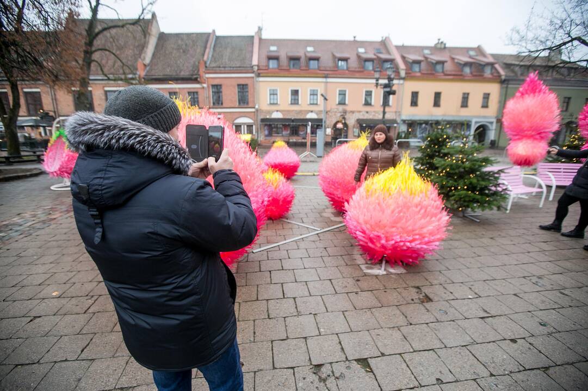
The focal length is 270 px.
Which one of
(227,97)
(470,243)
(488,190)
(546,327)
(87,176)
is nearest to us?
(87,176)

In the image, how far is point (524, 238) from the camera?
4688 mm

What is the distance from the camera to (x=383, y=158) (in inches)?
201

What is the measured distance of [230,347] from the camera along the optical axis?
145 cm

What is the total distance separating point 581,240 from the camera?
4.58 metres

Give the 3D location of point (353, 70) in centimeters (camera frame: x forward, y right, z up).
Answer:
(2989, 654, 1383)

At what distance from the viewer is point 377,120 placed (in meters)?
30.9

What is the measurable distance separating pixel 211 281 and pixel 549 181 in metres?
10.1

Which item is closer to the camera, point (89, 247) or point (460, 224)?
point (89, 247)

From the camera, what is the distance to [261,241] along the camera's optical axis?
4.61 metres

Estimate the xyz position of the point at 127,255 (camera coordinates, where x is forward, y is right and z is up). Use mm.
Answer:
(1101, -676, -244)

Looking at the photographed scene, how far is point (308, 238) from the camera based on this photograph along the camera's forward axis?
475cm

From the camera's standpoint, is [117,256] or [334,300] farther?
[334,300]

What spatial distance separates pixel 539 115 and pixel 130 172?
380 inches

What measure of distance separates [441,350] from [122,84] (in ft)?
106

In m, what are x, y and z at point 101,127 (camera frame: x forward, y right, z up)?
(1.06, -0.75, 0.27)

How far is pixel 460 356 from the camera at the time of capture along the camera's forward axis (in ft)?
7.24

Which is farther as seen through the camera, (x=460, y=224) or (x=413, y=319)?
(x=460, y=224)

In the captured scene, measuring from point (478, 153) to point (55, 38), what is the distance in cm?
1016

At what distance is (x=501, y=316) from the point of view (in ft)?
8.87

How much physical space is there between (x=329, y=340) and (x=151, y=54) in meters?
35.5

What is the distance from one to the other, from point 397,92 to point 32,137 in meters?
36.3

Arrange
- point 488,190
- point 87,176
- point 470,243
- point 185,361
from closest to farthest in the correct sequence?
point 87,176 → point 185,361 → point 470,243 → point 488,190
